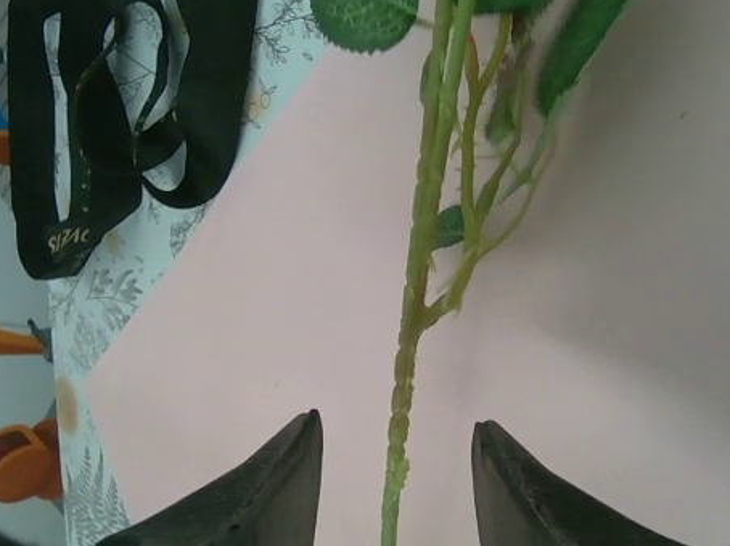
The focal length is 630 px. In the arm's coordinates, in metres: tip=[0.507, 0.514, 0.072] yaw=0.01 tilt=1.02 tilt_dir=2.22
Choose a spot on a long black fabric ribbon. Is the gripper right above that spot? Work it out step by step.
Long black fabric ribbon: pixel (113, 148)
Spot straight below the gripper: (507, 406)
Error right in the picture ≈ -0.230 m
Error up in the picture ≈ 0.101 m
Picture right, in the arm's axes = (cos(yaw), sin(yaw)) = (cos(0.01), sin(0.01)) = (1.000, 0.010)
Picture up, in the arm's axes = (-sin(yaw), cos(yaw)) = (-0.010, 1.000)
Move = error right × picture right + error up × picture up = -0.230 × (1.000, 0.010) + 0.101 × (-0.010, 1.000) = (-0.231, 0.099) m
Goal = tip + move = (0.507, 0.514) + (-0.231, 0.099) = (0.276, 0.613) m
Length of the move = √((-0.231)² + 0.099²) = 0.251 m
Lined up (within 0.02 m)? 0.251 ≥ 0.02, so no
